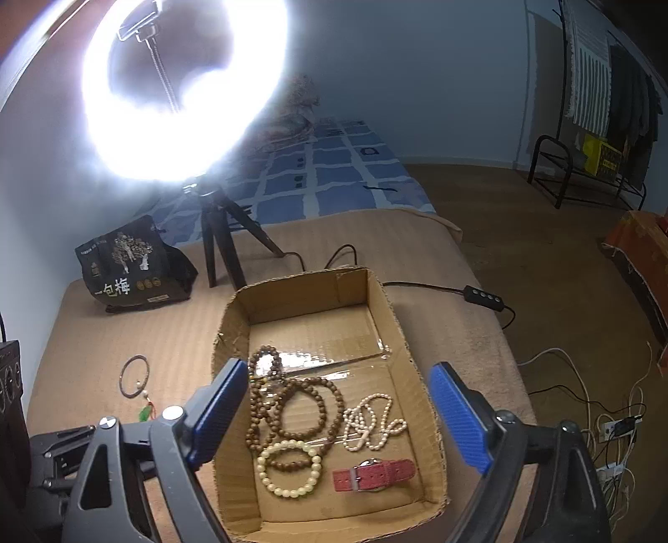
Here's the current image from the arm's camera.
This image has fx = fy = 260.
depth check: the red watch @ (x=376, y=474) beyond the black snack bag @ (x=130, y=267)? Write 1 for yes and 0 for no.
0
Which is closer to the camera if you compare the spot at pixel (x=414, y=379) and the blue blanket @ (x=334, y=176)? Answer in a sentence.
The nearer to the camera, of the spot at pixel (x=414, y=379) and the blue blanket @ (x=334, y=176), is the spot at pixel (x=414, y=379).
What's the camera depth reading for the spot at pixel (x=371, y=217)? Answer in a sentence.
From the viewpoint of this photo, the spot at pixel (x=371, y=217) is 0.462 meters away.
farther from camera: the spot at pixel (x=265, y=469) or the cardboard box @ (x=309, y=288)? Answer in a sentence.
Of the spot at pixel (x=265, y=469) and the cardboard box @ (x=309, y=288), the camera is farther from the cardboard box @ (x=309, y=288).
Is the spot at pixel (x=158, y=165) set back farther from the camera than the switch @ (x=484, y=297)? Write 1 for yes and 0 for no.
0
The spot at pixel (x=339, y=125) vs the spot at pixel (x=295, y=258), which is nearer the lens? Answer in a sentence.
In the comparison between the spot at pixel (x=339, y=125) and the spot at pixel (x=295, y=258), the closer to the camera is the spot at pixel (x=295, y=258).
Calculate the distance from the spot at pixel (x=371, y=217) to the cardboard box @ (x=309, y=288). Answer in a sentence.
As the crow flies, the spot at pixel (x=371, y=217) to the cardboard box @ (x=309, y=288) is 0.233 meters.
